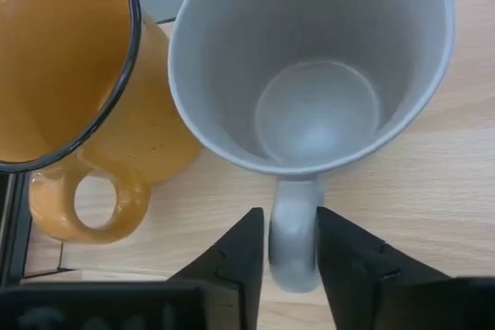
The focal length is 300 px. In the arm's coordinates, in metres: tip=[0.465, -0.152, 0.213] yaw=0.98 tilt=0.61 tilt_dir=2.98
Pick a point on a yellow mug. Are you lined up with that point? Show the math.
Yellow mug: at (52, 92)
Spot straight below the gripper: (287, 216)
Gap right in the image ~ -0.151 m
Gap up in the image ~ 0.077 m
Image right, in the arm's axes = (cos(yaw), sin(yaw)) = (cos(0.98), sin(0.98)) = (0.557, 0.830)
Image up, in the arm's axes = (-sin(yaw), cos(yaw)) = (-0.830, 0.557)
Move = gap right * image right + gap up * image up = -0.151 * (0.557, 0.830) + 0.077 * (-0.830, 0.557) = (-0.148, -0.082) m
New position = tip + move = (0.465, -0.152) + (-0.148, -0.082) = (0.317, -0.234) m
Length of the move = sqrt((-0.148)**2 + (-0.082)**2) = 0.169 m
Lined up (within 0.02 m)? 0.169 >= 0.02, so no
